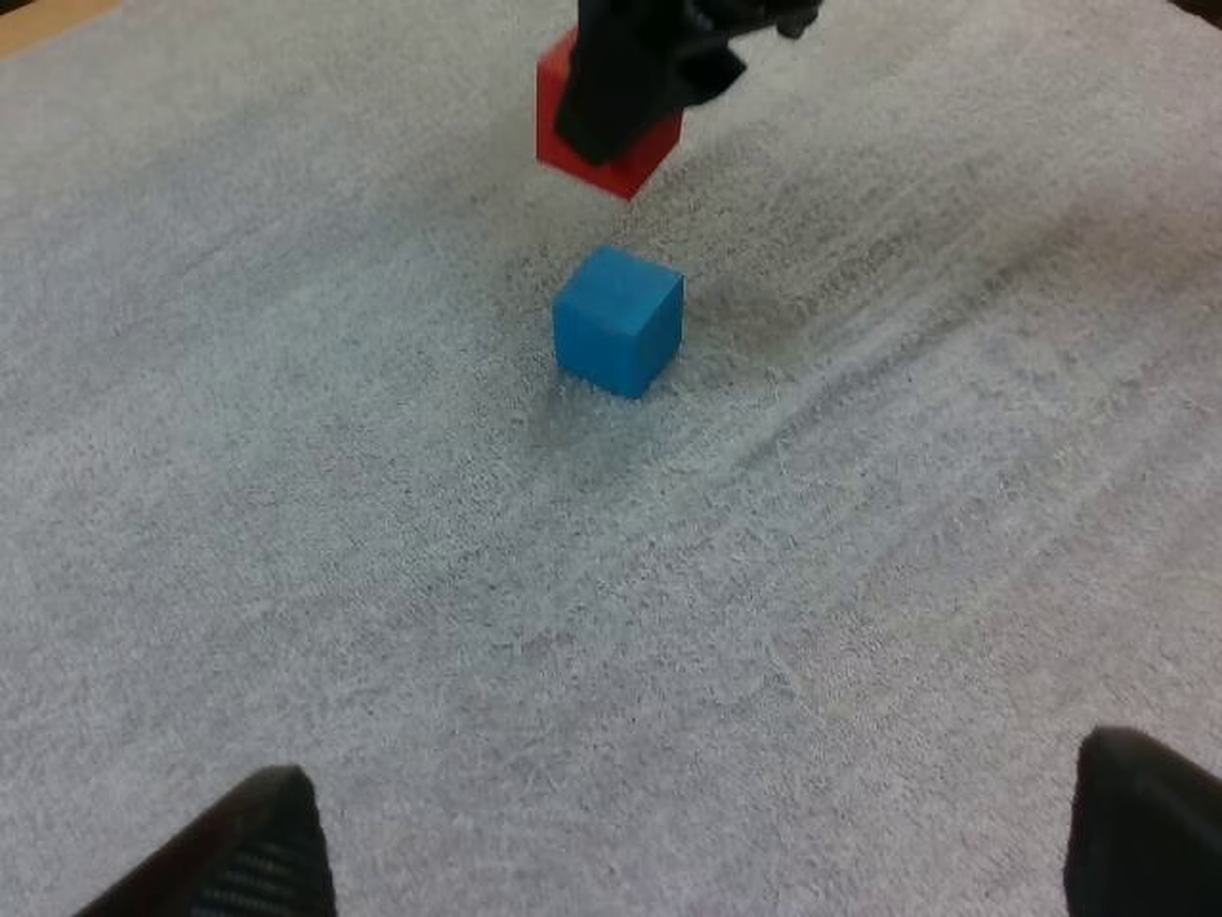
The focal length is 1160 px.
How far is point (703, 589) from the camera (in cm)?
42.9
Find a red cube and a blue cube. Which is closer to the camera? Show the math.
Red cube: pixel (621, 176), depth ~ 40.2 cm
Blue cube: pixel (617, 316), depth ~ 45.2 cm
Depths: 40.2 < 45.2
Answer: red cube
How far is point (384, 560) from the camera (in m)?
0.43
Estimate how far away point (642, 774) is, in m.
0.39
